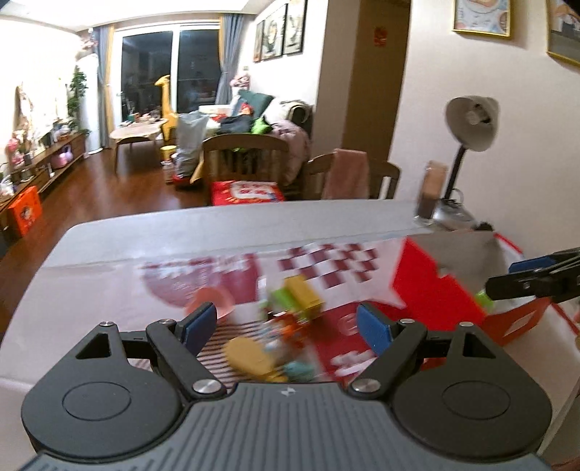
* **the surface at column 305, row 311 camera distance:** 0.38 metres
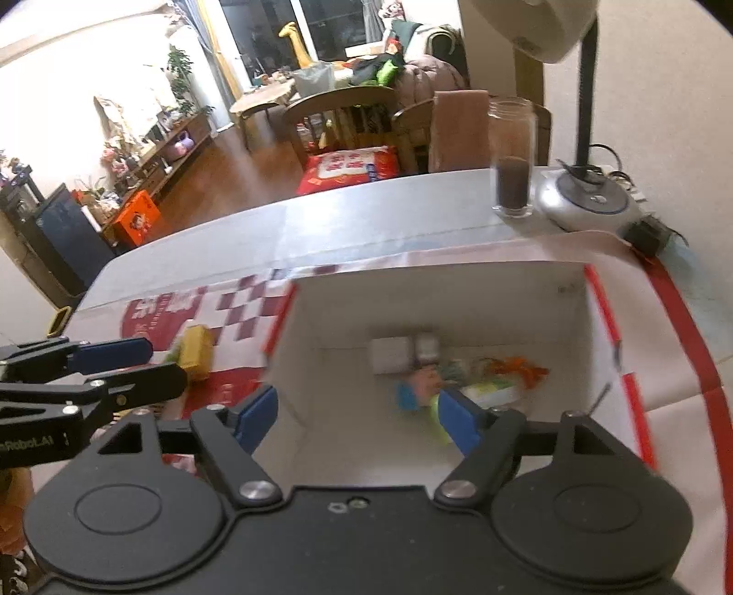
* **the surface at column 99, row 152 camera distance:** 2.27 metres
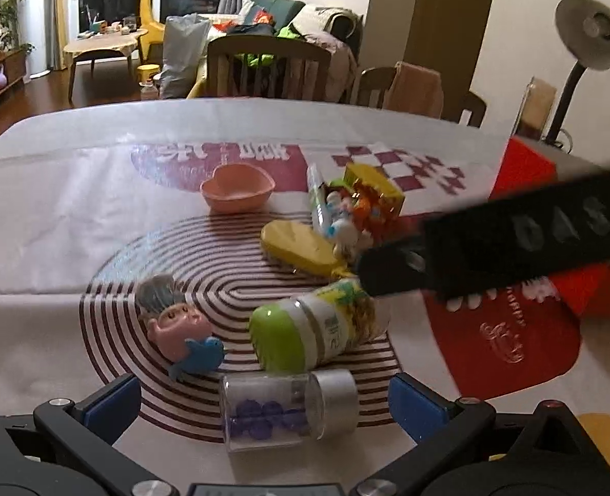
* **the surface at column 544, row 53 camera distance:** 0.89 metres
